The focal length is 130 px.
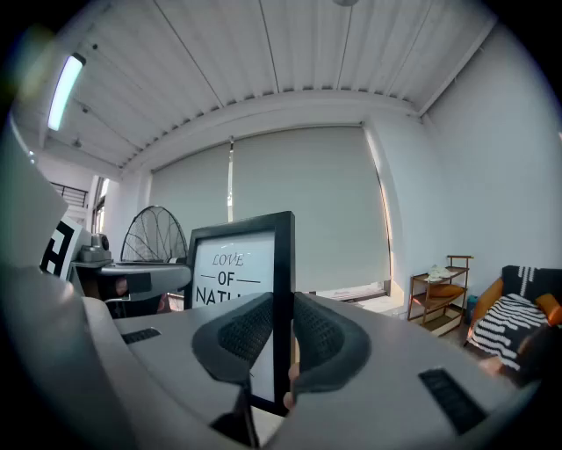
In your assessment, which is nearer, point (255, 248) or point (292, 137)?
point (255, 248)

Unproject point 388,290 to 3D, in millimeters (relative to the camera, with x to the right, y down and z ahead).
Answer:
(1388, 854, 1402)

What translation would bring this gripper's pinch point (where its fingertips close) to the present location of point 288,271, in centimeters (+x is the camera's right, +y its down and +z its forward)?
(1.1, -1.4, 0.6)

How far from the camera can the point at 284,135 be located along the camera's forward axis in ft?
5.442

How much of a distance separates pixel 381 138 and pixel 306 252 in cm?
174.6

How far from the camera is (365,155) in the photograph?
153.2cm

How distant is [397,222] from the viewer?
4.128 ft

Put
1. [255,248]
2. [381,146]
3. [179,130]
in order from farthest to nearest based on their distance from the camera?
1. [179,130]
2. [381,146]
3. [255,248]

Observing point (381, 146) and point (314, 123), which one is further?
point (314, 123)

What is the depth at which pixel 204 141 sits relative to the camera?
169.6 centimetres

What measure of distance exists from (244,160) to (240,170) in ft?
0.505

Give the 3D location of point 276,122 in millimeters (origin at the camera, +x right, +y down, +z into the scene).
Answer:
(-110, -1449, 1589)

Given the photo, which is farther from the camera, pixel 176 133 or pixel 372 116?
pixel 176 133

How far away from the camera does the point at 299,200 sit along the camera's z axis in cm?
155.1

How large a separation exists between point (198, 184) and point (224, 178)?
453mm

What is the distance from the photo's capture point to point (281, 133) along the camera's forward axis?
1668 millimetres

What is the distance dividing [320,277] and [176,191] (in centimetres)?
245.5

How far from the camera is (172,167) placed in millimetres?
1821

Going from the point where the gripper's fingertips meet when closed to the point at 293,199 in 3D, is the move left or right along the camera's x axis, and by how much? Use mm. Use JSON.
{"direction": "right", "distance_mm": 123}

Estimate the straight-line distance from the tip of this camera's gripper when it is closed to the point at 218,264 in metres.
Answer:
0.072

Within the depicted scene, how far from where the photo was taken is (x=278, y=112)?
1471 mm

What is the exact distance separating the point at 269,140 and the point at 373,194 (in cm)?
157.6

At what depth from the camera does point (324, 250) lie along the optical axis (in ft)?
4.825

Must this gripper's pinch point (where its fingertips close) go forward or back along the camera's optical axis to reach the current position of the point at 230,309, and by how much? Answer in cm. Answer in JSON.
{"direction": "back", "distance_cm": 3.2}

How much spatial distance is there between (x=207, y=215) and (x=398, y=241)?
2396 millimetres

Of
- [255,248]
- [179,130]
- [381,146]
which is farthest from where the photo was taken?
[179,130]

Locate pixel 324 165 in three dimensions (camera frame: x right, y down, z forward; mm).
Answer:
(512, -767, 1566)
